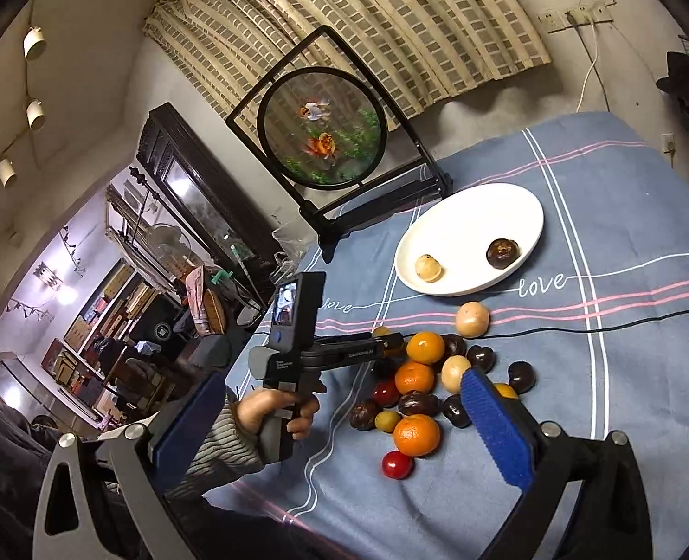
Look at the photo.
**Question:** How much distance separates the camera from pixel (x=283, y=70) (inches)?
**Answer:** 19.2 inches

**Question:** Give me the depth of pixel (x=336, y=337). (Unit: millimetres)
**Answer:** 339 millimetres

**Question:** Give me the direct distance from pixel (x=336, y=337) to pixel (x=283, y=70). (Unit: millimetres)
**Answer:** 562 millimetres

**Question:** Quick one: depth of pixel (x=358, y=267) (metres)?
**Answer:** 0.592 metres

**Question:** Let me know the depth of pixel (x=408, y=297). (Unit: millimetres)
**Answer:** 439 millimetres

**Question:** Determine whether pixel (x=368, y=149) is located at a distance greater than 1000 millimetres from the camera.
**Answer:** Nope

